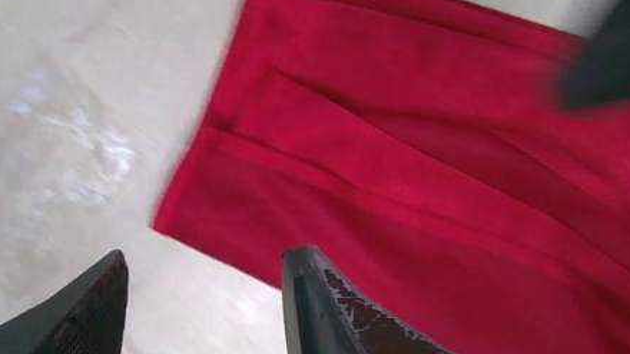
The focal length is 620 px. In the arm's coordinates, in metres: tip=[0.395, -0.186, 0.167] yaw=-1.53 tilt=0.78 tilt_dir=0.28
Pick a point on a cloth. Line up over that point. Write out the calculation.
Cloth: at (543, 228)
Where the gripper would land: (301, 184)
Gap right in the picture ≈ 0.108 m
Gap up in the picture ≈ -0.016 m
Picture right, in the arm's axes = (cos(yaw), sin(yaw)) = (cos(-1.53), sin(-1.53)) = (0.041, -0.999)
Picture up, in the arm's axes = (-sin(yaw), cos(yaw)) = (0.999, 0.041)
Move = gap right × picture right + gap up × picture up = 0.108 × (0.041, -0.999) + (-0.016) × (0.999, 0.041) = (-0.012, -0.109) m
Goal = tip + move = (0.395, -0.186) + (-0.012, -0.109) = (0.383, -0.295) m
Length of the move = √((-0.012)² + (-0.109)²) = 0.110 m
Lined up before moving (within 0.02 m)? 0.110 ≥ 0.02, so no
